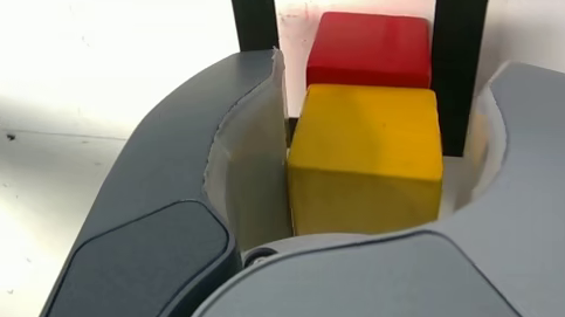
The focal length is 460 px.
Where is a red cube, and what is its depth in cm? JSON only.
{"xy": [370, 49], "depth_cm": 15.6}
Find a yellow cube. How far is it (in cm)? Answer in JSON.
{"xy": [367, 157], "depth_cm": 12.0}
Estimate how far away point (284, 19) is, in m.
0.187
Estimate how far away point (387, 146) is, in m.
0.122
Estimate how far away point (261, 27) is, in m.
0.191
